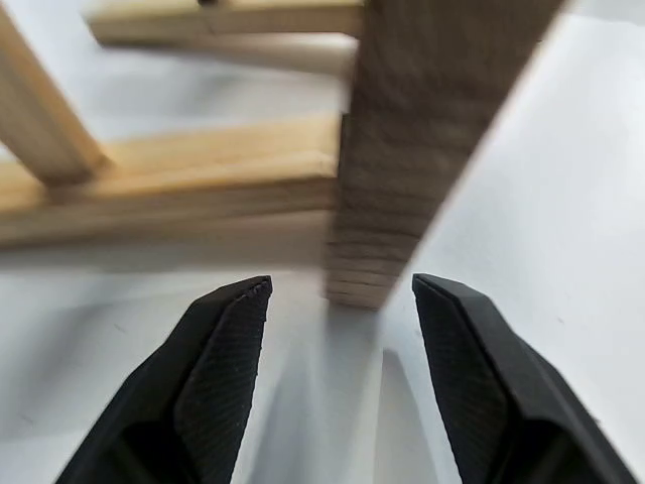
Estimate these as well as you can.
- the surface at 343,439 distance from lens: 8.9 centimeters
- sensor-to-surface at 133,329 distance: 11.0 centimeters
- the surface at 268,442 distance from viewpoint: 9.0 centimeters
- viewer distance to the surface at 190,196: 11.3 centimeters
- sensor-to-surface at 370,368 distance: 10.2 centimeters
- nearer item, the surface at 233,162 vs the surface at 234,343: the surface at 234,343
